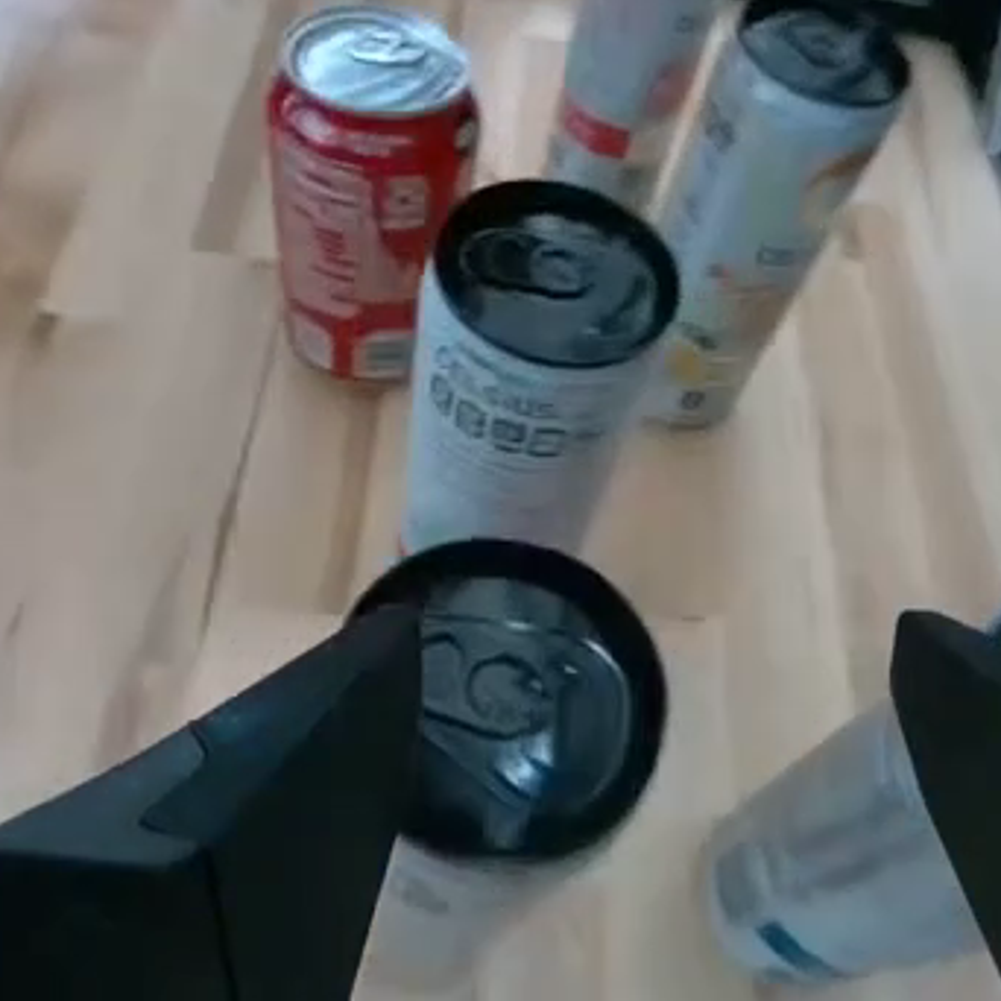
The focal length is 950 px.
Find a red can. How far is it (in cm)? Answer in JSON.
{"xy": [373, 112], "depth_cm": 26.7}
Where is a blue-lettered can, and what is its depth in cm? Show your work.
Pixel: (548, 282)
Edge pixels: (413, 360), (644, 383)
Apparent span = sqrt((644 - 413)^2 + (383 - 360)^2) = 232 px
Real span: about 5.1 cm
Distance from the camera = focal length * real span / apparent span = 950 * 5.1 / 232 = 20.9 cm
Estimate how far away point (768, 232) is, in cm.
29.6
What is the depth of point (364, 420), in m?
0.357
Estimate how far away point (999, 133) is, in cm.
54.9
